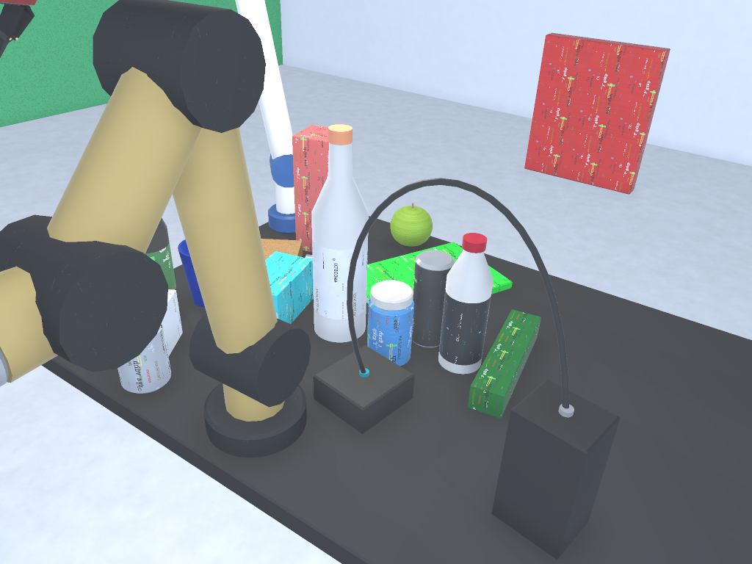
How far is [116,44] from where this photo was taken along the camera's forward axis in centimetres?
47.7

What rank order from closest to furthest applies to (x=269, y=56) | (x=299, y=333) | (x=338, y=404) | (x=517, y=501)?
(x=517, y=501) → (x=299, y=333) → (x=338, y=404) → (x=269, y=56)

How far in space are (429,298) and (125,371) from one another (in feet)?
1.303

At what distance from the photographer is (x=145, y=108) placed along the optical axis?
46.3 cm

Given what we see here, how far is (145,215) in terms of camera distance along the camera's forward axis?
0.468m

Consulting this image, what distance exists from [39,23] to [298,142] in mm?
3294

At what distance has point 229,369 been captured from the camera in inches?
26.20

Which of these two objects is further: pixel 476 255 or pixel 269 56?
pixel 269 56

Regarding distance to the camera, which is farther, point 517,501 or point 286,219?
point 286,219

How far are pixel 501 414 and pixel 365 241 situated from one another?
0.284m

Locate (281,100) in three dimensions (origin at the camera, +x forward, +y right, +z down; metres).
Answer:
(1.084, -0.162, -0.312)

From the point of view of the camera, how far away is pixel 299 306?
0.958m

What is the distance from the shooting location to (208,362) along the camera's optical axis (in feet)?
2.233

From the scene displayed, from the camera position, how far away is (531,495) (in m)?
0.604

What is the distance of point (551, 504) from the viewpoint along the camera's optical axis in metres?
0.590

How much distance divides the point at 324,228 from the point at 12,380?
17.76 inches

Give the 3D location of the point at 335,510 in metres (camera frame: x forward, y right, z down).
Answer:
(0.656, -0.042, 0.237)
